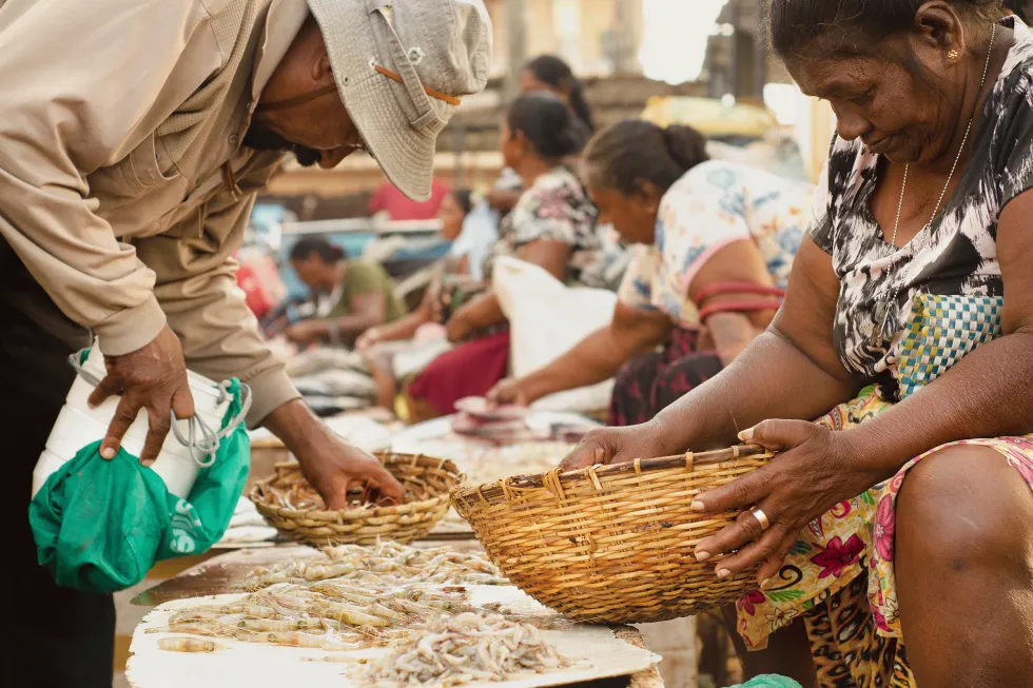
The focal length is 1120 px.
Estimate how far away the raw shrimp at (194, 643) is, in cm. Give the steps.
Opposite edges: (157, 644), (224, 646)
Real span ~ 10.8 cm
Span in pixels = sqrt((224 - 157)**2 + (646 - 644)**2) = 67 px
Depth = focal length * real span / span in pixels = 1120 * 10.8 / 67 = 180.5 cm
